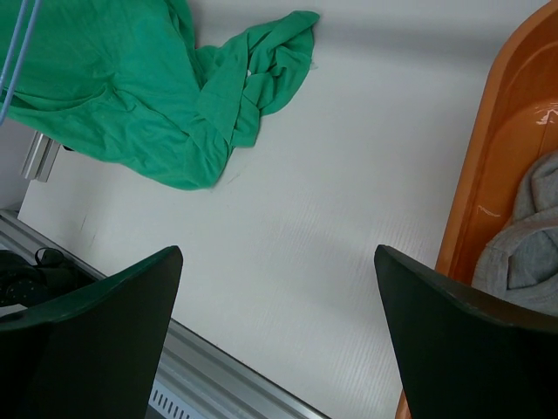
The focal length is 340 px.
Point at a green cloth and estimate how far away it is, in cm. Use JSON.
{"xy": [117, 83], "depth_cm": 54.0}
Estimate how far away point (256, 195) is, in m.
0.486
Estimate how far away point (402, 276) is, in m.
0.118
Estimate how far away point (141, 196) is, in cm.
58.0
